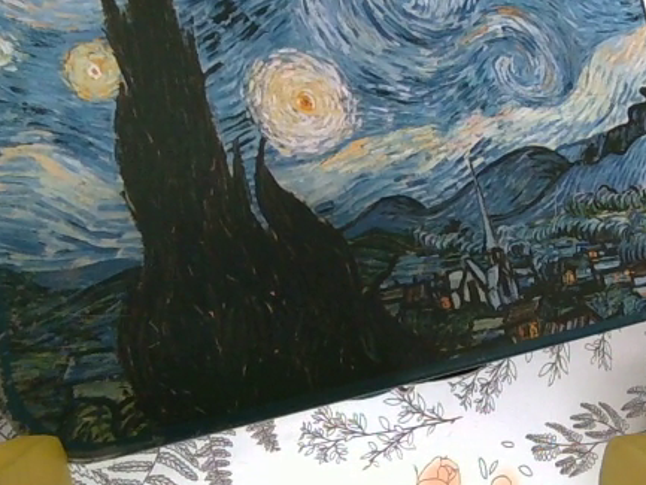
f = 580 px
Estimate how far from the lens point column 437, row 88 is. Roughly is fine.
0.13 m.
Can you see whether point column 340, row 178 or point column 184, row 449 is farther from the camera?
Point column 184, row 449.
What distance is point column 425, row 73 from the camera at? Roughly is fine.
0.13 m.
